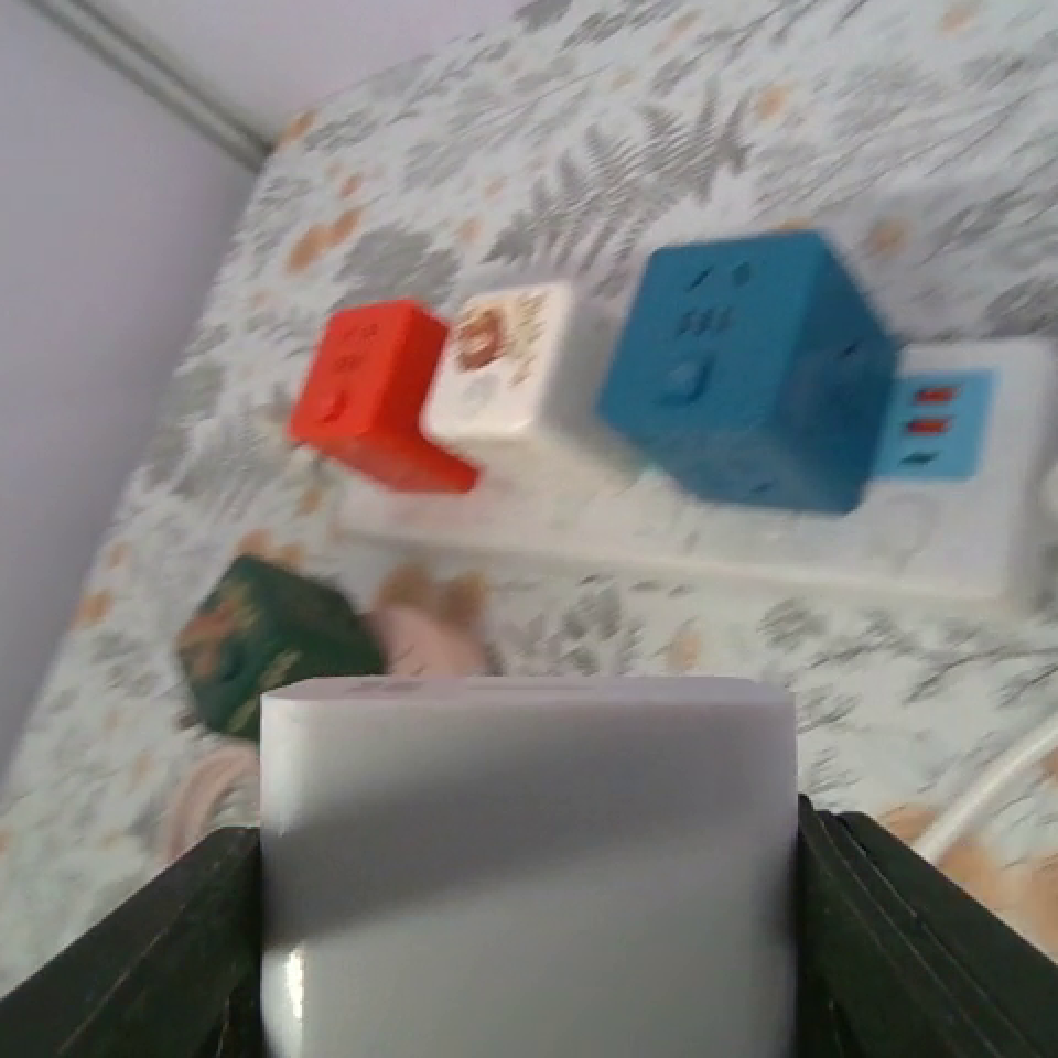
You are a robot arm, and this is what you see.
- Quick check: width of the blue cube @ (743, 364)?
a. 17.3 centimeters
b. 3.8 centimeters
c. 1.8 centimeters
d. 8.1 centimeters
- d
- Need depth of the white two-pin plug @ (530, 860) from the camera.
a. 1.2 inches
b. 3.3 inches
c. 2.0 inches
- b
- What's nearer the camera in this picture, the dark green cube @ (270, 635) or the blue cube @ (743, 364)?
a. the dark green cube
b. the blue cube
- b
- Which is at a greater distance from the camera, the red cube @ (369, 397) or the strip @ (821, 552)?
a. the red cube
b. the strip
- a
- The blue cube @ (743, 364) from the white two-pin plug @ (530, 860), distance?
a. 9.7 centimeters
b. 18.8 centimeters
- b
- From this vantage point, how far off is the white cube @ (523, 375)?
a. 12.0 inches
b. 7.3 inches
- a
